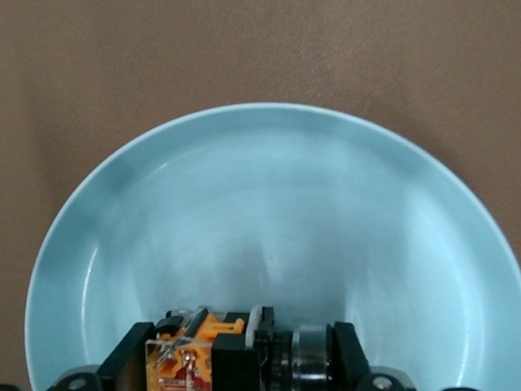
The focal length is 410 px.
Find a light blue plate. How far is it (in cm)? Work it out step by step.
Location: (275, 197)
Endpoints: (43, 240), (520, 271)
Size in pixels = √((520 − 43)² + (271 − 240)²) = 478 px
Real size ≈ 17.5 cm
Distance = focal length × real size ÷ size in pixels = 410 × 17.5 ÷ 478 = 15.0 cm
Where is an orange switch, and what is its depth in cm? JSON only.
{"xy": [190, 371], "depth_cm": 13.9}
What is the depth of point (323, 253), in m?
0.16
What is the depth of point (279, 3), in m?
0.15
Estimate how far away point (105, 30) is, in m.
0.16
